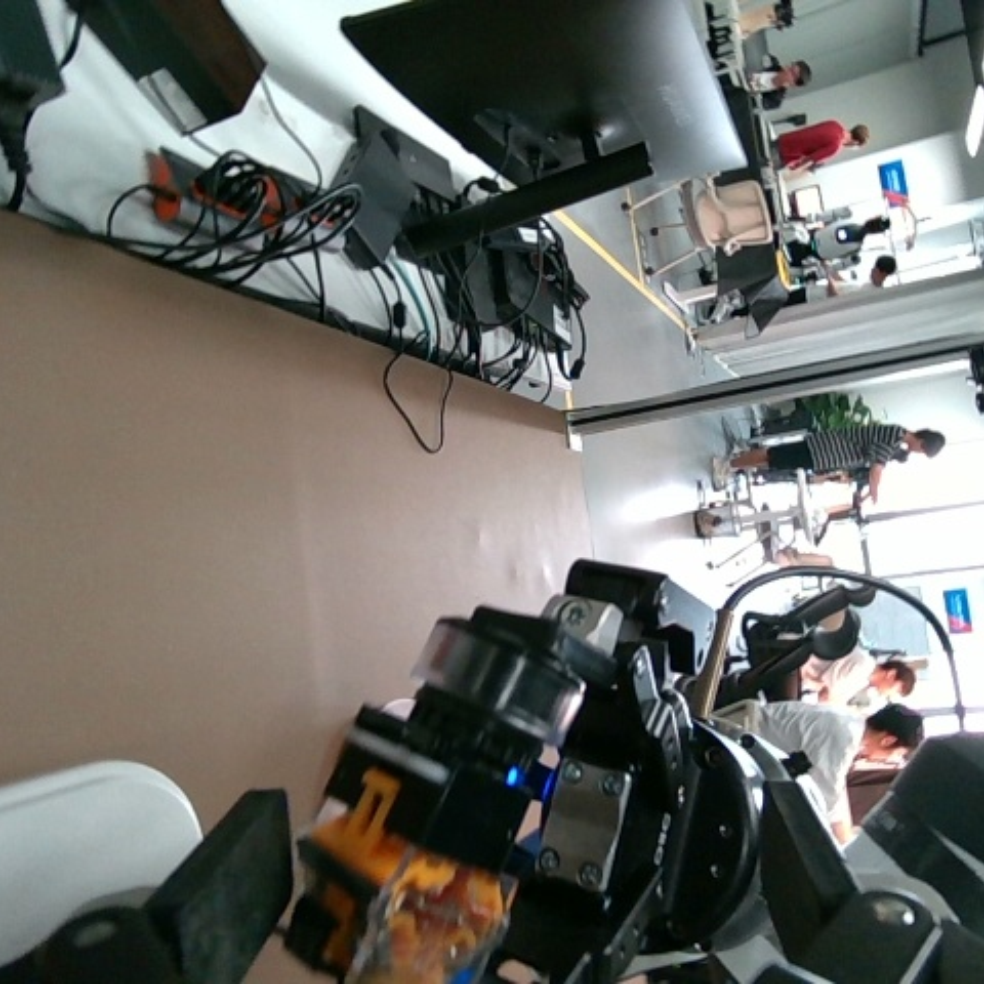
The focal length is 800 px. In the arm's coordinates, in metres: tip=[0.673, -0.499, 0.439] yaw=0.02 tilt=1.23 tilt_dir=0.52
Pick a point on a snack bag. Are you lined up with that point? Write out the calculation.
Snack bag: at (411, 872)
Spot straight below the gripper: (492, 802)
Gap right in the picture ≈ -0.016 m
Gap up in the picture ≈ -0.013 m
Picture right, in the arm's axes = (cos(yaw), sin(yaw)) = (cos(0.02), sin(0.02)) = (1.000, 0.020)
Picture up, in the arm's axes = (-sin(yaw), cos(yaw)) = (-0.020, 1.000)
Move = gap right × picture right + gap up × picture up = -0.016 × (1.000, 0.020) + (-0.013) × (-0.020, 1.000) = (-0.016, -0.013) m
Goal = tip + move = (0.673, -0.499) + (-0.016, -0.013) = (0.657, -0.512) m
Length of the move = √((-0.016)² + (-0.013)²) = 0.021 m
Lined up (within 0.02 m)? 0.021 ≥ 0.02, so no
